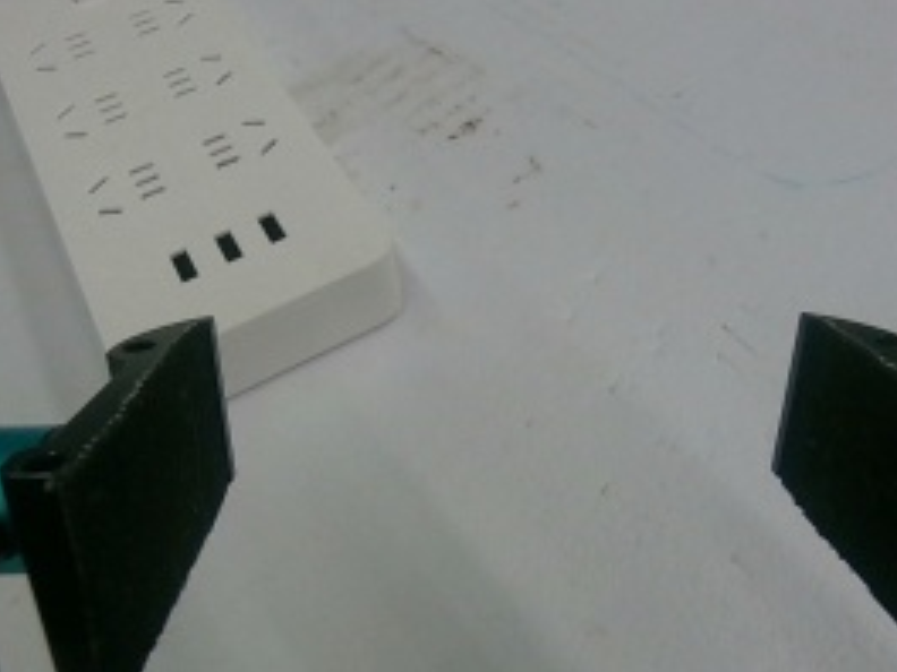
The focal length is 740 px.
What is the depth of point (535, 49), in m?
0.307
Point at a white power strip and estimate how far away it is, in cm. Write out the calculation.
Location: (219, 222)
Opposite edges: (56, 213), (299, 118)
Size in pixels = sqrt((299 - 56)^2 + (213 - 118)^2) = 261 px
Actual size ≈ 8.2 cm
Depth = focal length * actual size / size in pixels = 740 * 8.2 / 261 = 23.2 cm
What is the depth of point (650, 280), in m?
0.241
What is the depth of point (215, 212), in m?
0.224
